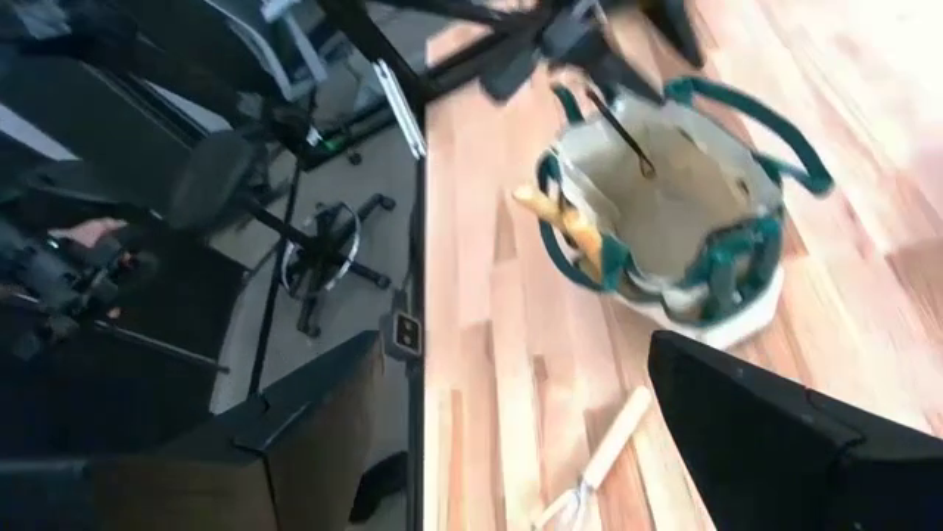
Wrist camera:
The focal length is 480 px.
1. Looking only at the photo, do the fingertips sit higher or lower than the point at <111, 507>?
higher
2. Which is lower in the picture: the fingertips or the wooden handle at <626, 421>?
the wooden handle at <626, 421>
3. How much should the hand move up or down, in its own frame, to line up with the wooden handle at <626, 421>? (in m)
down 0.210
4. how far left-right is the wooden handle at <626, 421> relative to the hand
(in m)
right 0.114
